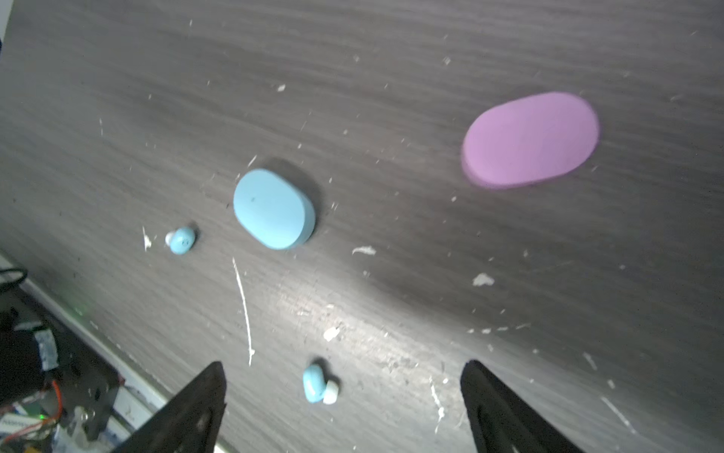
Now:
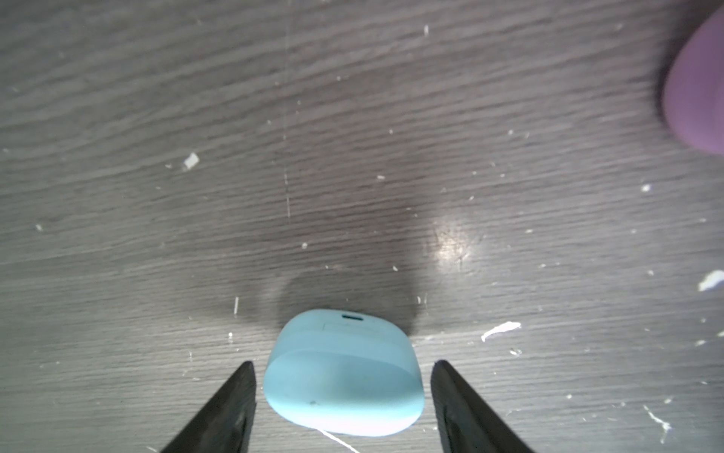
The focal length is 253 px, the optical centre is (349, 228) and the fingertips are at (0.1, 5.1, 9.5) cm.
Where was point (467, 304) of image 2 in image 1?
[354, 222]
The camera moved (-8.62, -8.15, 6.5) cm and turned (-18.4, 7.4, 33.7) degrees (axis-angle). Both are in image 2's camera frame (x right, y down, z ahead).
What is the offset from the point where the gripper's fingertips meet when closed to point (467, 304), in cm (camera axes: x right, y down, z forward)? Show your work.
Match in image 1: (354, 222)
Lens distortion: small
With the camera's turn undone = (354, 222) rotated by (18.4, -7.4, -33.7) degrees = (293, 150)
Parallax in x = 293 - 467 = -174 px
Pixels from centre = 293 - 349 = -56 px
Depth = (focal length × move right - pixels from centre × move ahead) / parallax = (253 × (-8.62) - (-56) × 6.5) / (-174) = (-2180.86 - (-364)) / (-174) = -1816.86 / (-174) = 10.4 cm
Right of the camera ≈ 4.9 cm
Down from the camera ≈ 2.9 cm
Offset = (right, down, depth) - fingertips = (4.9, 2.9, 10.4) - (0.1, 5.1, 9.5) = (4.8, -2.2, 0.9) cm
Between the fingers? no
